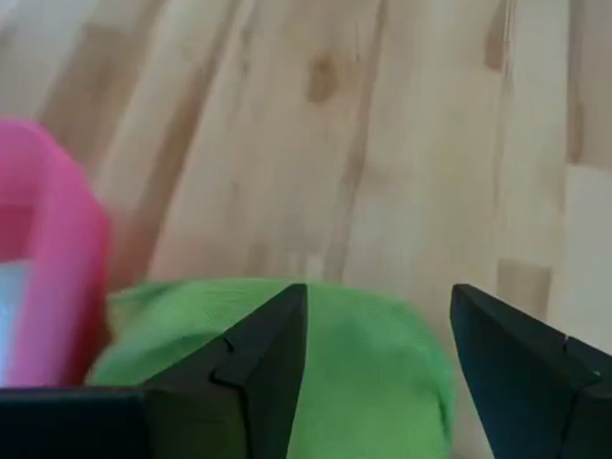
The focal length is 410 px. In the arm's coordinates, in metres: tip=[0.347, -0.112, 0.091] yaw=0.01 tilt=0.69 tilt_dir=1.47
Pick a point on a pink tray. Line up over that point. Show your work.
Pink tray: pixel (21, 212)
Going straight down, the gripper lands at: (353, 337)
Offset right in the picture ≈ -0.173 m
Offset up in the picture ≈ 0.063 m
Picture right, in the arm's axes = (cos(yaw), sin(yaw)) = (cos(0.01), sin(0.01)) = (1.000, 0.010)
Picture up, in the arm's axes = (-sin(yaw), cos(yaw)) = (-0.010, 1.000)
Move = offset right · picture right + offset up · picture up = -0.173 · (1.000, 0.010) + 0.063 · (-0.010, 1.000) = (-0.174, 0.061) m
Goal = tip + move = (0.347, -0.112) + (-0.174, 0.061) = (0.173, -0.051) m
Length of the move = √((-0.174)² + 0.061²) = 0.184 m
Already lined up (within 0.02 m)? 0.184 ≥ 0.02, so no
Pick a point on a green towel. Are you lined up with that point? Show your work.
Green towel: pixel (375, 403)
Going straight down, the gripper lands at: (353, 337)
Offset right in the picture ≈ 0.011 m
Offset up in the picture ≈ -0.030 m
Picture right, in the arm's axes = (cos(yaw), sin(yaw)) = (cos(0.01), sin(0.01)) = (1.000, 0.010)
Picture up, in the arm's axes = (-sin(yaw), cos(yaw)) = (-0.010, 1.000)
Move = offset right · picture right + offset up · picture up = 0.011 · (1.000, 0.010) + (-0.030) · (-0.010, 1.000) = (0.011, -0.030) m
Goal = tip + move = (0.347, -0.112) + (0.011, -0.030) = (0.358, -0.142) m
Length of the move = √(0.011² + (-0.030)²) = 0.032 m
Lined up (within 0.02 m)? 0.032 ≥ 0.02, so no
